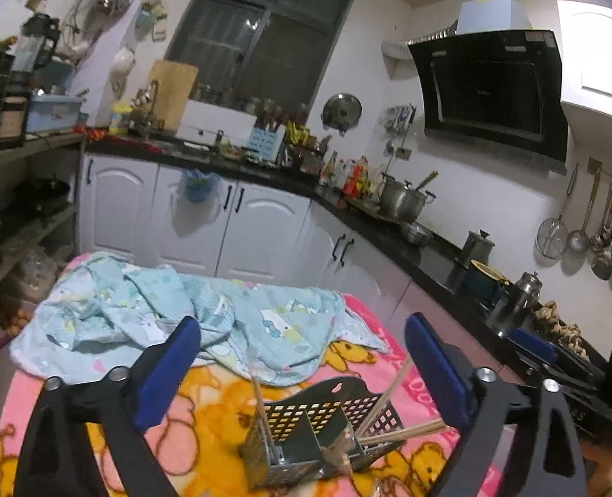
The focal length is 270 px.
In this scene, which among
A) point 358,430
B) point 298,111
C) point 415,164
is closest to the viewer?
point 358,430

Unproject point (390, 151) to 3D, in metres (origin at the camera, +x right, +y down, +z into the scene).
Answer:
(0.600, -0.679, 1.726)

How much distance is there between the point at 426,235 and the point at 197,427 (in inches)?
36.99

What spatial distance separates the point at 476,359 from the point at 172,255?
4.630 feet

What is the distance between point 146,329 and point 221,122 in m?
1.582

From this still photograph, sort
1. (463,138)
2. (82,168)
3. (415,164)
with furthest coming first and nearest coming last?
1. (415,164)
2. (463,138)
3. (82,168)

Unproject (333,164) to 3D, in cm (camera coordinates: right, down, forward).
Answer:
(19.5, -60.4, 183.7)

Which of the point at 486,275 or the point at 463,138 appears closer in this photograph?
the point at 486,275

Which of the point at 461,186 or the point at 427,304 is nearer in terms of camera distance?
the point at 427,304

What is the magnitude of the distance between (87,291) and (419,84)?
209.4 cm

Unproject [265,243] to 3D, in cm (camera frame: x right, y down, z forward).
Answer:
(-22.6, -2.6, 146.5)

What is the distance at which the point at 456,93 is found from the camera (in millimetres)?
1024

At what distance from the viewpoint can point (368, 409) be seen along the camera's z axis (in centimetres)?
31.3

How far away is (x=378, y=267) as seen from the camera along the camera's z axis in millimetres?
901

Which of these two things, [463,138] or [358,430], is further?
[463,138]

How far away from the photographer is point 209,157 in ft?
4.299

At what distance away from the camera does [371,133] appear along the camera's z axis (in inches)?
76.07

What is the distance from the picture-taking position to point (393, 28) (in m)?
1.587

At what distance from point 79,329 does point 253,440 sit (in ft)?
1.019

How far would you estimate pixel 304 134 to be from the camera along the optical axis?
1723mm

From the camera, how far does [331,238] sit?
4.002ft

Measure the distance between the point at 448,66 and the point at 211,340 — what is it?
1485 mm

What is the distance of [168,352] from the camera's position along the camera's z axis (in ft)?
0.274
